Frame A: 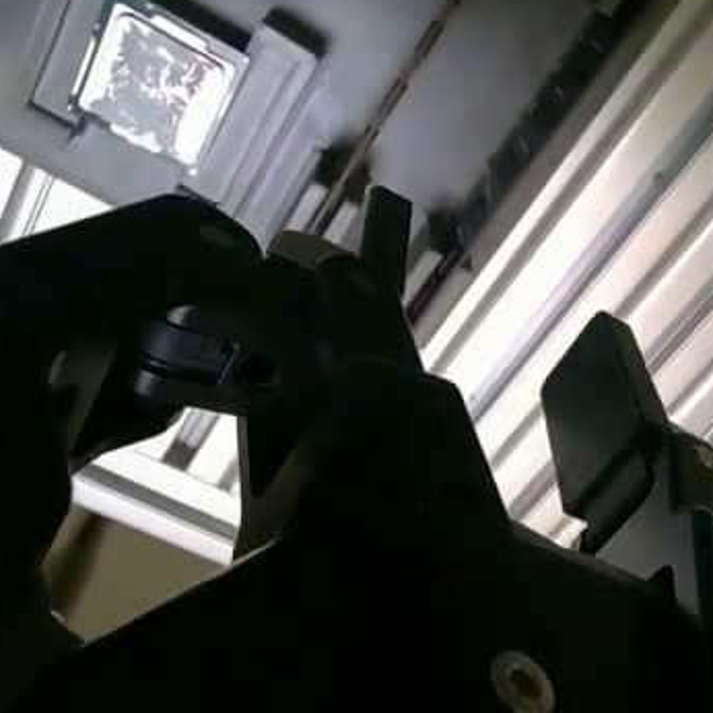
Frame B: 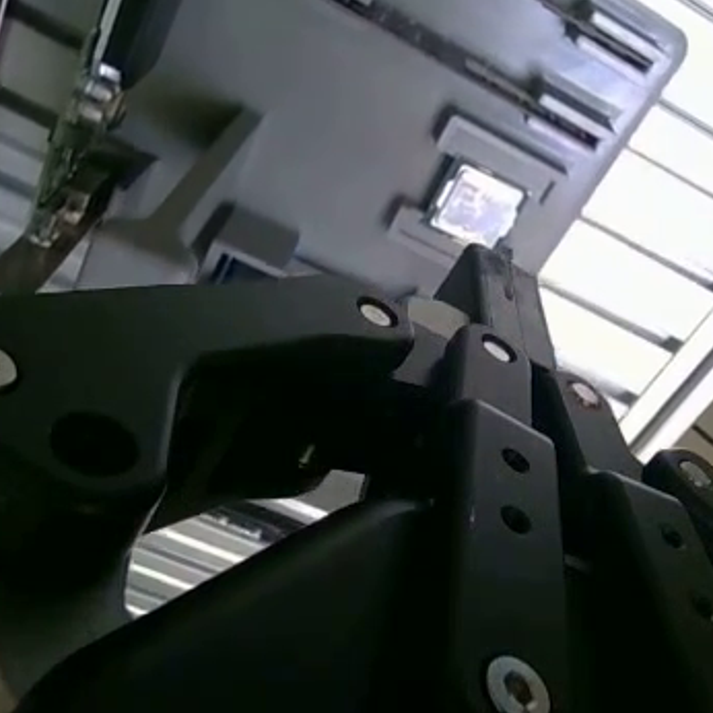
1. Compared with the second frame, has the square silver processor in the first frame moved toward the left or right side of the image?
left
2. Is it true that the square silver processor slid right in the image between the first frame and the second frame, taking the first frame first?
yes
